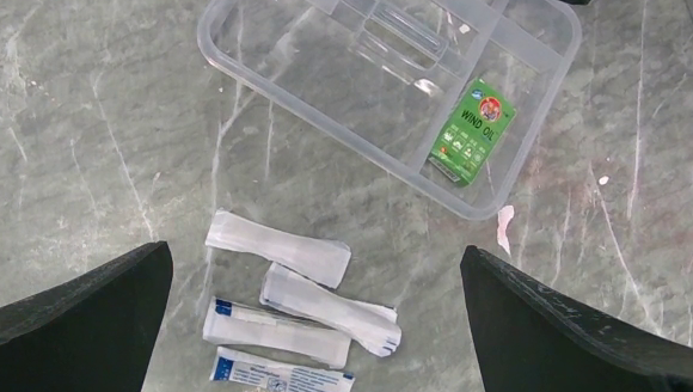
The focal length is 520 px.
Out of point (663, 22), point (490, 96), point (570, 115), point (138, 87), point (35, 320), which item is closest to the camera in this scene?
point (35, 320)

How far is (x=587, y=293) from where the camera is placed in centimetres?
35.1

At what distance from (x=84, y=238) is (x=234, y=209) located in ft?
0.274

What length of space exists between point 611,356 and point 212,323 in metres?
0.245

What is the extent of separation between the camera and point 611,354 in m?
0.074

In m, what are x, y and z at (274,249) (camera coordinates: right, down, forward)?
(-0.042, 0.031, 0.300)

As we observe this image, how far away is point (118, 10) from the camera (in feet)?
0.962

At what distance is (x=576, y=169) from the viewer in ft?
1.169

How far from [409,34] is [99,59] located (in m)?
0.188

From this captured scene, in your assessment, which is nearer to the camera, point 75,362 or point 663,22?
point 75,362

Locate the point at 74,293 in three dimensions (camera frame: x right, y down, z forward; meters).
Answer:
(-0.054, 0.019, 0.101)

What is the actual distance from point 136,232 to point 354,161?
13.4 centimetres

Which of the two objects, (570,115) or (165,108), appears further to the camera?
(570,115)

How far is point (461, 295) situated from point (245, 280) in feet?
0.448

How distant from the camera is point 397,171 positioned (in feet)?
1.067

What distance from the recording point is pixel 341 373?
1.002 feet

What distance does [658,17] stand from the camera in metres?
0.382

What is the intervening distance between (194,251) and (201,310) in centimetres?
3.4

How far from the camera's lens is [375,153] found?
0.322 metres

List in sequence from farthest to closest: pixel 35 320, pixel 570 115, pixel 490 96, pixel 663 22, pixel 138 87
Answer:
pixel 663 22, pixel 570 115, pixel 490 96, pixel 138 87, pixel 35 320

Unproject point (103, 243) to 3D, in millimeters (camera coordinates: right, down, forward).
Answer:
(-135, 26, 282)

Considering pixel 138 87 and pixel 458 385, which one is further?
pixel 458 385

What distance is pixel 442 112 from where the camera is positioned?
1.101 feet
